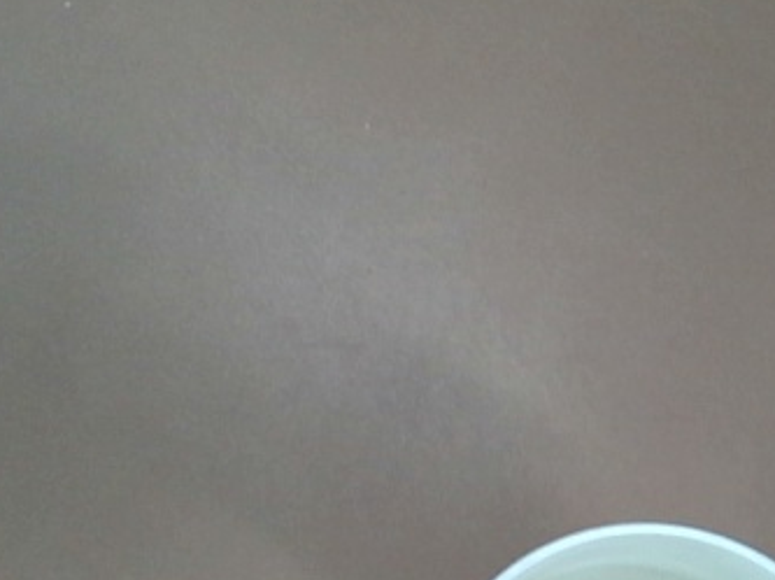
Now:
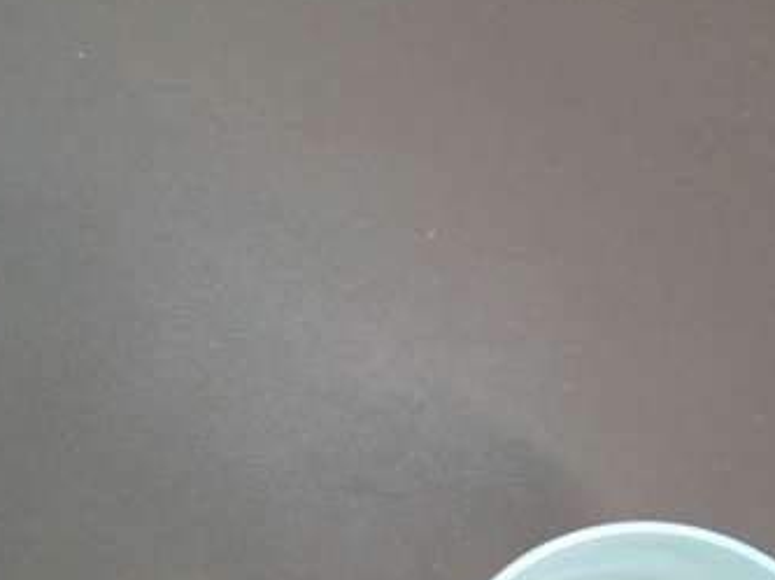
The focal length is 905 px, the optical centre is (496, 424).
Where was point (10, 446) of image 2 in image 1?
[48, 335]
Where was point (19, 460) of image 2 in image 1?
[56, 346]
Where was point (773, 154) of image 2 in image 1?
[648, 25]
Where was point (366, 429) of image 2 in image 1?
[325, 294]
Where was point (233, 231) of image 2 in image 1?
[205, 141]
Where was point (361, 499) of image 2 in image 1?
[326, 351]
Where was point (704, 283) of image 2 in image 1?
[593, 143]
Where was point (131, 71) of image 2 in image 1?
[108, 12]
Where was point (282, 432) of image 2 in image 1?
[259, 302]
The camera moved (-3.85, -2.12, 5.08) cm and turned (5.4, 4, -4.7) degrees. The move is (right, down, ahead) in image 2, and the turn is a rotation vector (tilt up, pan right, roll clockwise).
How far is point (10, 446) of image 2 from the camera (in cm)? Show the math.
In image 1: (48, 335)
Lens distortion: small
Corrected for the turn = (48, 335) rotated by (-5.4, -4, 4.7) degrees = (-24, 379)
Parallax in y = 379 − 446 = -67 px
Pixels from centre = 379 − 424 = -45 px
Depth = (focal length × move down − pixels from centre × move ahead) / parallax = (905 × (-2.12) − (-45) × 5.08) / (-67) = (-1918.6 − (-228.6)) / (-67) = -1690 / (-67) = 25.2 cm
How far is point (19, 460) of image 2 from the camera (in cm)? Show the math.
In image 1: (56, 346)
Lens distortion: small
Corrected for the turn = (56, 346) rotated by (-5.4, -4, 4.7) degrees = (-17, 391)
Parallax in y = 391 − 460 = -69 px
Pixels from centre = 391 − 424 = -33 px
Depth = (focal length × move down − pixels from centre × move ahead) / parallax = (905 × (-2.12) − (-33) × 5.08) / (-69) = (-1918.6 − (-167.64)) / (-69) = -1750.96 / (-69) = 25.4 cm
